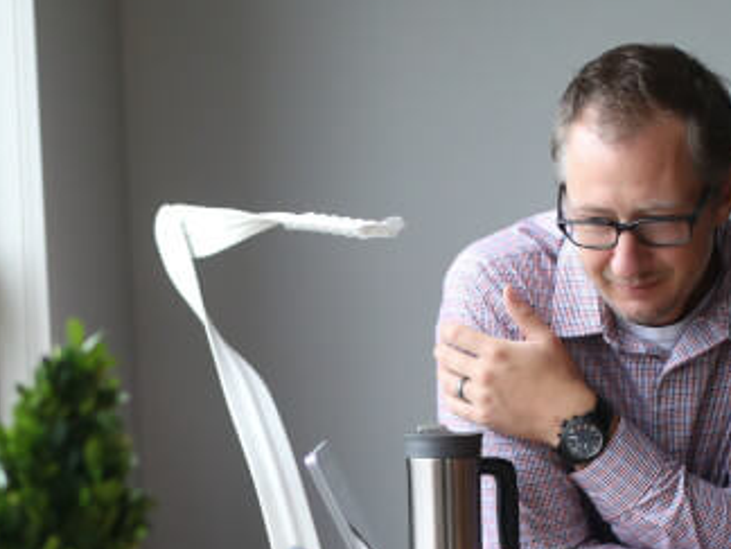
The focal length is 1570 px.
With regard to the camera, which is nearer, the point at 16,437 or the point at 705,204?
the point at 16,437

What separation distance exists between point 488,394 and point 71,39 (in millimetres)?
1081

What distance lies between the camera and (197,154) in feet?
9.58

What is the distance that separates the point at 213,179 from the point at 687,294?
3.95 ft

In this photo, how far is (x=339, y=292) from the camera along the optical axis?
291 cm

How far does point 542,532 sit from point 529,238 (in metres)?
0.41

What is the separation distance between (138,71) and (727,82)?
1073 mm

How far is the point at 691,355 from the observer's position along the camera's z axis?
1.95m

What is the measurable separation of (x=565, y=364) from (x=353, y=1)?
4.14 ft

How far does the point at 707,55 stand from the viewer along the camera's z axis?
2887 mm

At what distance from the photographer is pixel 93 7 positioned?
2733 millimetres

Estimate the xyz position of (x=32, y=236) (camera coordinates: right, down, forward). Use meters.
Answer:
(-0.49, -0.06, 2.37)

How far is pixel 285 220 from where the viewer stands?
183cm

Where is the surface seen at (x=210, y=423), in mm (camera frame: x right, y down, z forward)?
(-286, 277, 2902)

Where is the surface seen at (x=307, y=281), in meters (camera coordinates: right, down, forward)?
(-0.11, 0.01, 2.92)

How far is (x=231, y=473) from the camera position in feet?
9.49

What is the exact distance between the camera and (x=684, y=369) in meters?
1.96

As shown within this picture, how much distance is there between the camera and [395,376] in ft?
9.53

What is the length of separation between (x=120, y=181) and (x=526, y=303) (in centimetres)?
110

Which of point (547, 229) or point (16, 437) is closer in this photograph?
point (16, 437)
